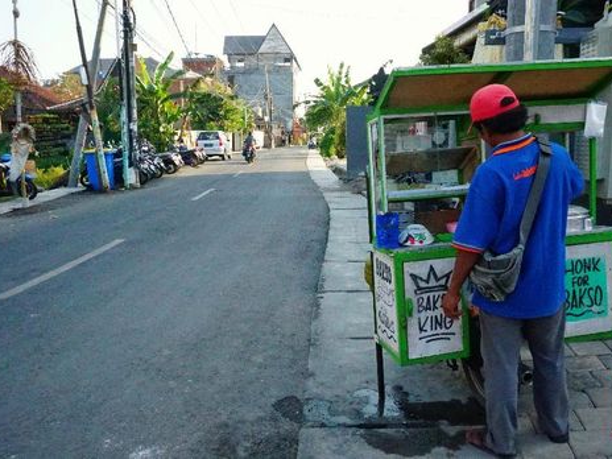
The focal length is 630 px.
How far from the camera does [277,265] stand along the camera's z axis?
26.0 feet

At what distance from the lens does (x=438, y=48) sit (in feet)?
37.2

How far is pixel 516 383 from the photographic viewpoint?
3.17 meters

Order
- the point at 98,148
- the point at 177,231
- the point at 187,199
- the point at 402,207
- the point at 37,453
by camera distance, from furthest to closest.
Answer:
1. the point at 98,148
2. the point at 187,199
3. the point at 177,231
4. the point at 402,207
5. the point at 37,453

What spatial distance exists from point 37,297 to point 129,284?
3.17ft

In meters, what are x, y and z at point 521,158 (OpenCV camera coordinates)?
(0.98, -0.32, 2.92)

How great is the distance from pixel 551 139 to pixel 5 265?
6.66 metres

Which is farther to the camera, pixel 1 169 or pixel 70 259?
pixel 1 169

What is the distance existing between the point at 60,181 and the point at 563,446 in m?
21.5

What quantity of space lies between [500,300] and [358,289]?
373 cm

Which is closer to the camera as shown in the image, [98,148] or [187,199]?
[187,199]

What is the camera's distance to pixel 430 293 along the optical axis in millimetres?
3516

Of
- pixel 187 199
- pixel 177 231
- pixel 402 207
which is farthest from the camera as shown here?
pixel 187 199

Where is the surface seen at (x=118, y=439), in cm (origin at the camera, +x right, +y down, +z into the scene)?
(-103, 116, 347)

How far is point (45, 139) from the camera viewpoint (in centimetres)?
3394

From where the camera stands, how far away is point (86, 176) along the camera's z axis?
67.1ft

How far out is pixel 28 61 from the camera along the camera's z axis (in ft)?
59.7

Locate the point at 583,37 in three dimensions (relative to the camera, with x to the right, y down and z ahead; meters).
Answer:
(2.67, -1.85, 6.19)

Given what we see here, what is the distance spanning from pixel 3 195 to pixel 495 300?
17.1m

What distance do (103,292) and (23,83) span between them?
1468cm

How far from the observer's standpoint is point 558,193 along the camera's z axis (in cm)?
300

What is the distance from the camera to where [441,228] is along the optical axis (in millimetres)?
4514

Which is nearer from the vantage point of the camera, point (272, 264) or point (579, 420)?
point (579, 420)
